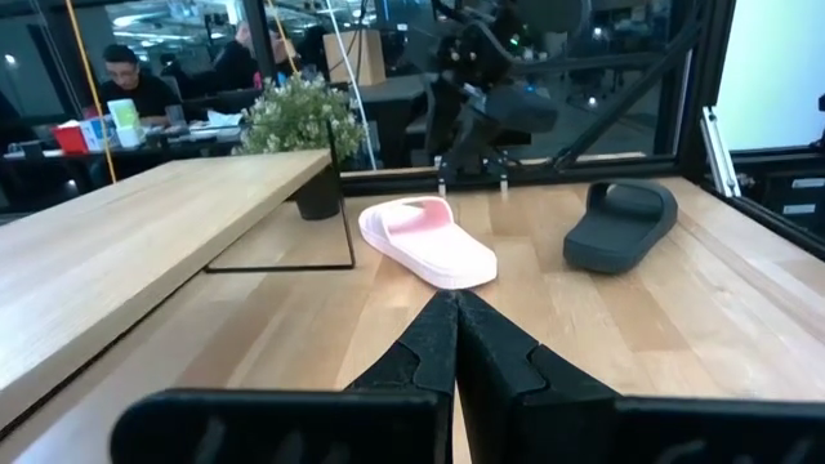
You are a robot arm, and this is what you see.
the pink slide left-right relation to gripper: left
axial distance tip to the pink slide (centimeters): 41.3
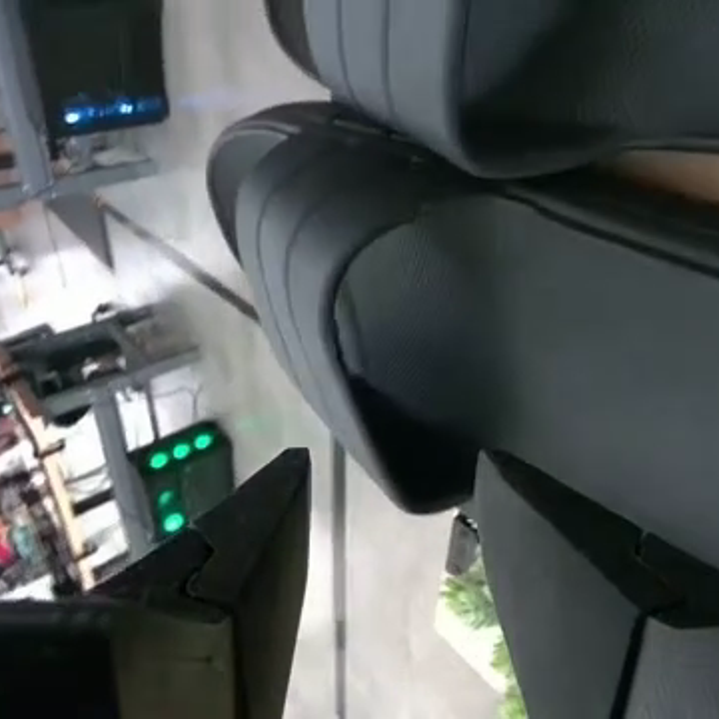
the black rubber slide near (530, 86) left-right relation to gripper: right
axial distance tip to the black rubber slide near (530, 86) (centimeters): 3.7
